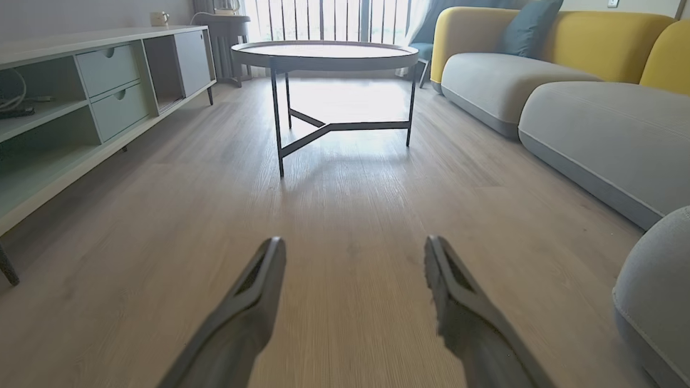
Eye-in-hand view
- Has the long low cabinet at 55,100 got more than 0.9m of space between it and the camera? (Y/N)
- Y.
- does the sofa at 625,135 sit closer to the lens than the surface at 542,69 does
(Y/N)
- Y.
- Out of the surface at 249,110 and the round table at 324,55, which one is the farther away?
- The surface at 249,110.
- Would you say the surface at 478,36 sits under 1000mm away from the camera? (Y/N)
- N.
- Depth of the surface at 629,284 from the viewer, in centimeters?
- 59.4cm.
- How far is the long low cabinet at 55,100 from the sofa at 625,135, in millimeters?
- 1841mm.
